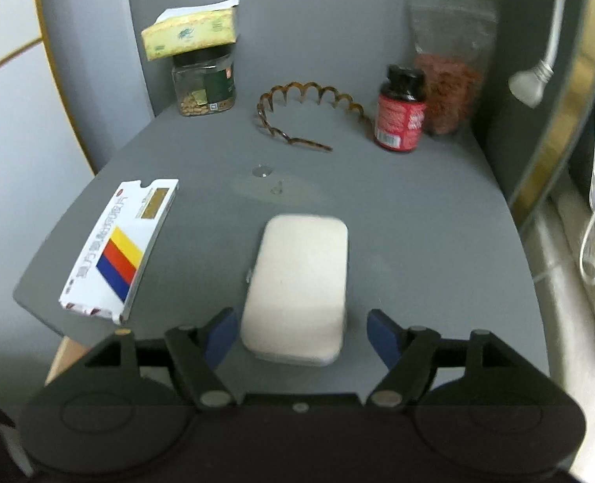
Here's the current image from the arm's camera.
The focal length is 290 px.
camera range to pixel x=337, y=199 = 267 millimetres
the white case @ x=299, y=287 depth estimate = 181 millimetres
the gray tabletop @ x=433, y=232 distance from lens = 240 millimetres
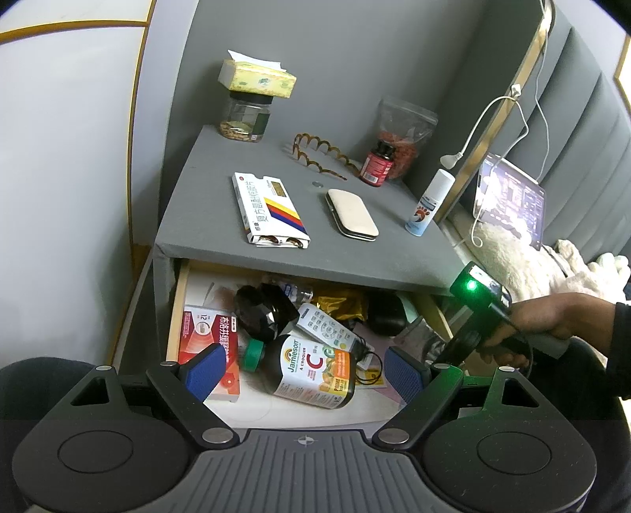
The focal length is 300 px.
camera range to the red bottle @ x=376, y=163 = 571 millimetres
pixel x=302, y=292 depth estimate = 466 millimetres
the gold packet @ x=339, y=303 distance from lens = 482 millimetres
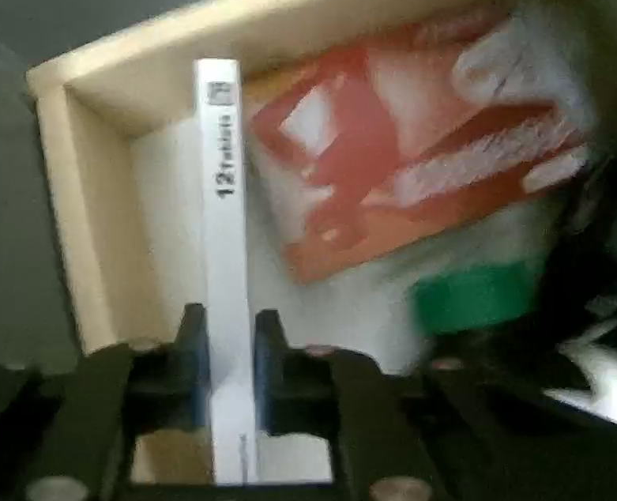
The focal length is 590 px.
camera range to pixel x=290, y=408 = 96 millimetres
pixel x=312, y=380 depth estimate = 100 millimetres
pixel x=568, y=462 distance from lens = 64 millimetres
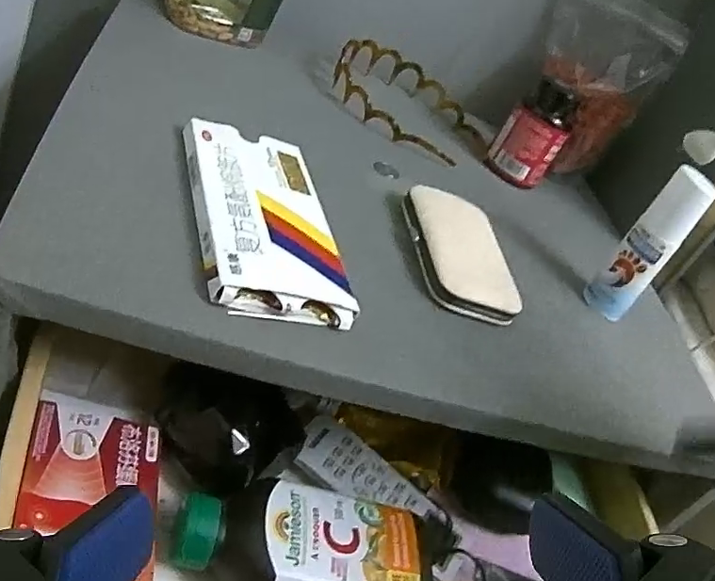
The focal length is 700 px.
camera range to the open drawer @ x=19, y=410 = 330 millimetres
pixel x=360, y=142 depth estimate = 533 millimetres
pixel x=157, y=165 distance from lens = 388 millimetres
